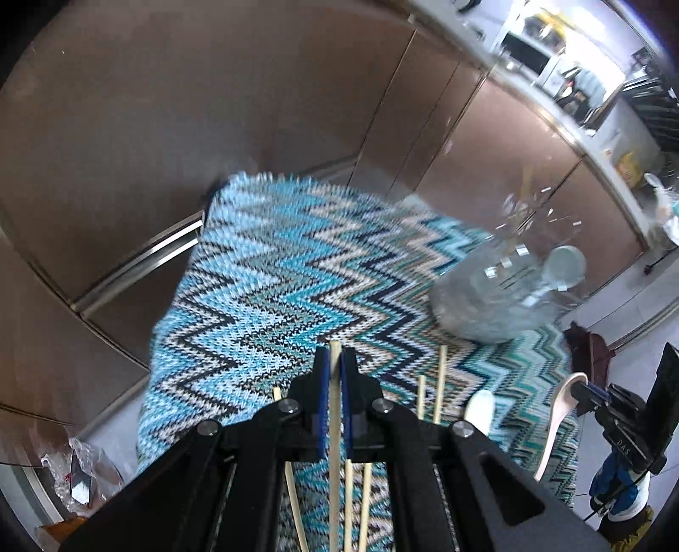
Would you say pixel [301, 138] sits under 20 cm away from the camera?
Nope
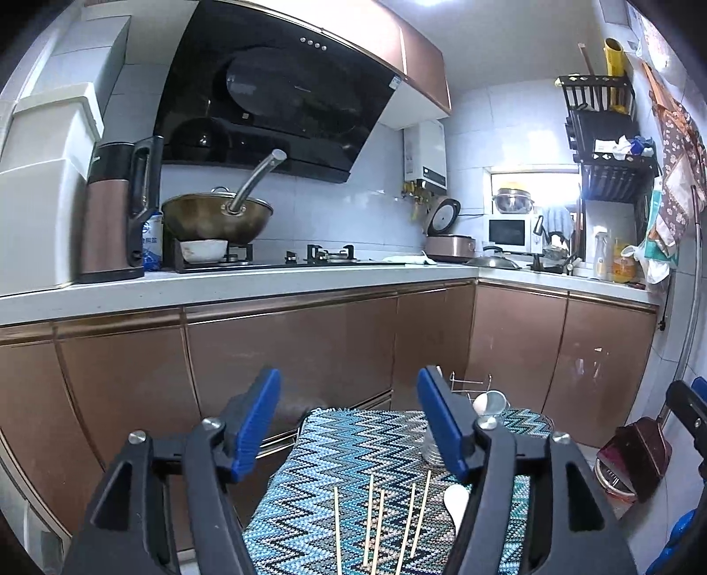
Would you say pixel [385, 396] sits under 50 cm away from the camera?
Nope
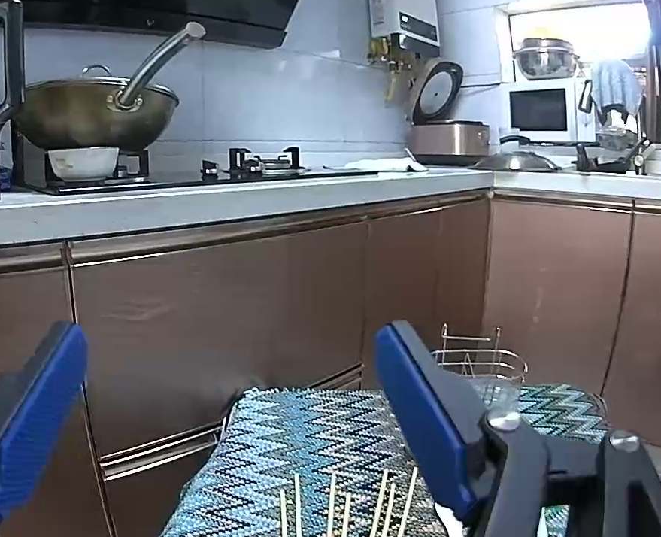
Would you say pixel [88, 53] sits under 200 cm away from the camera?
Yep
